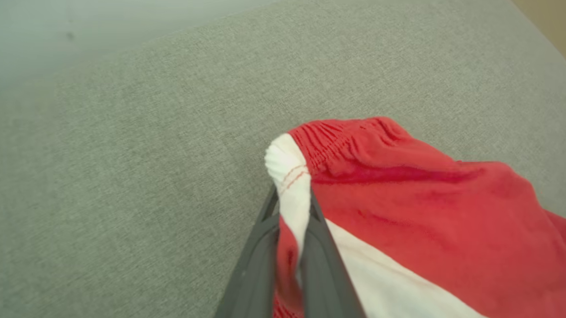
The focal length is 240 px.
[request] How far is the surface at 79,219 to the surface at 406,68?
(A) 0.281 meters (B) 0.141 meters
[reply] A
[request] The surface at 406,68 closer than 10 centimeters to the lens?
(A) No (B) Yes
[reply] A
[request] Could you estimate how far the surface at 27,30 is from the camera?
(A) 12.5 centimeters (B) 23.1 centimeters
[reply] B
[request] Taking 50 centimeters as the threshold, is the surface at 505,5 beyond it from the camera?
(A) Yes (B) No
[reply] B
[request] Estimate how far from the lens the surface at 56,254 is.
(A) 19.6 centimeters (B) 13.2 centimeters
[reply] B
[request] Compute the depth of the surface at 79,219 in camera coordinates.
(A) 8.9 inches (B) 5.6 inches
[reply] B
